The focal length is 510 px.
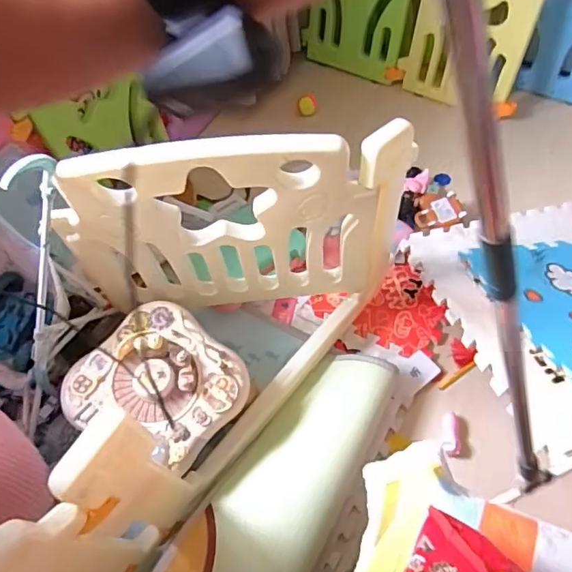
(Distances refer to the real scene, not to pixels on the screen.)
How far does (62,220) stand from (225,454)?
54.3cm

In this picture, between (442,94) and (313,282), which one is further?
(442,94)

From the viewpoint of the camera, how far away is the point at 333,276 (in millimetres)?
1122

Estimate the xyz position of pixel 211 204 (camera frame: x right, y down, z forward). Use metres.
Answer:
(-0.225, -0.244, 1.547)

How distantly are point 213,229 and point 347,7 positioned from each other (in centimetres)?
112.9

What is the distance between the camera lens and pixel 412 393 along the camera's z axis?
1.16 m

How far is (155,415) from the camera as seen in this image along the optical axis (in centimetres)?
97.2

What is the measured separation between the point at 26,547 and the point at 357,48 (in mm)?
1705

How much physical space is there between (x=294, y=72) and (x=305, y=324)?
1083mm

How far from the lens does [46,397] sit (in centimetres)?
117.3

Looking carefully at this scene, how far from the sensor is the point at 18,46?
26.8 centimetres

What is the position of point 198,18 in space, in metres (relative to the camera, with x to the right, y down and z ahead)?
(-0.042, -0.129, 0.244)

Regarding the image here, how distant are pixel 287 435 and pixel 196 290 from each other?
0.37 m

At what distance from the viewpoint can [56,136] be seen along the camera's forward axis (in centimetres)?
131.8

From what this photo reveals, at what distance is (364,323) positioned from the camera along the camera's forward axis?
4.346 feet

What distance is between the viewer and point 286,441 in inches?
41.73

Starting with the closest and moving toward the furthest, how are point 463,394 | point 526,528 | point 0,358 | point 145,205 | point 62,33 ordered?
1. point 62,33
2. point 526,528
3. point 145,205
4. point 0,358
5. point 463,394

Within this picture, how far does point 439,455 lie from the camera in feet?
2.12

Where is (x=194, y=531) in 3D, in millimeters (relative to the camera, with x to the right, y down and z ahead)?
(-165, 445, 958)

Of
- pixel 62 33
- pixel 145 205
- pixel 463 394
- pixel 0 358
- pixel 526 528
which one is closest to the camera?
pixel 62 33

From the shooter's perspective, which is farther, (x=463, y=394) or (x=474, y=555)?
(x=463, y=394)

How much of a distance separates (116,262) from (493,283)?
2.659 ft
